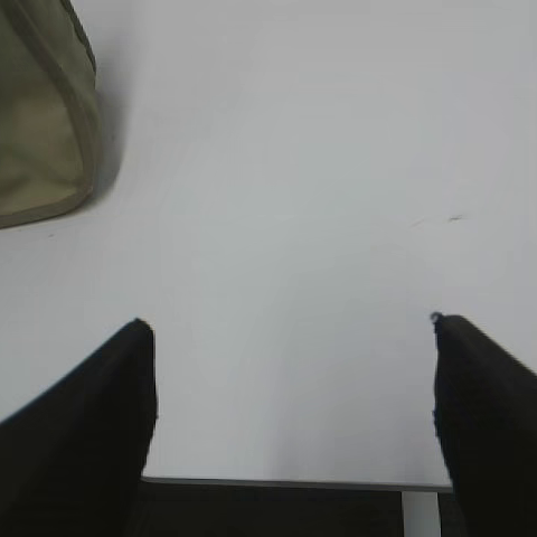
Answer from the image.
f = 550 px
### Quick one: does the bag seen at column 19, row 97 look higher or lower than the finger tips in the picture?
Higher.

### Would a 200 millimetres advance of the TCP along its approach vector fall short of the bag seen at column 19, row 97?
Yep.

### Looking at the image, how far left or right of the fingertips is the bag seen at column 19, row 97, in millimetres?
Left: 175 millimetres.

